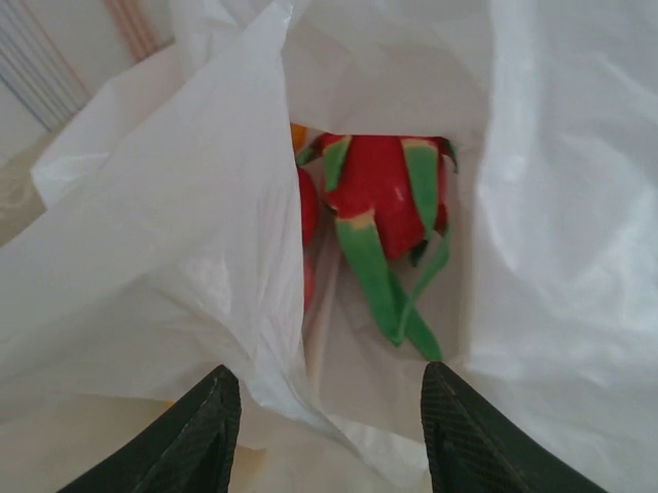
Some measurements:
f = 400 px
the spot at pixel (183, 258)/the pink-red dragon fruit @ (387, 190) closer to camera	The spot at pixel (183, 258).
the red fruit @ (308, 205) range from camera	28.8 centimeters.
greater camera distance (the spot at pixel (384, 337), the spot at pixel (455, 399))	The spot at pixel (384, 337).
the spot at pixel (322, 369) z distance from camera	27.5 centimeters.
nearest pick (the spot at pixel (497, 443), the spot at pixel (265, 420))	The spot at pixel (497, 443).
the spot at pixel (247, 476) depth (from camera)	24.6 centimeters.
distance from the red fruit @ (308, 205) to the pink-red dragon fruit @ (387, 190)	6.2 centimeters.
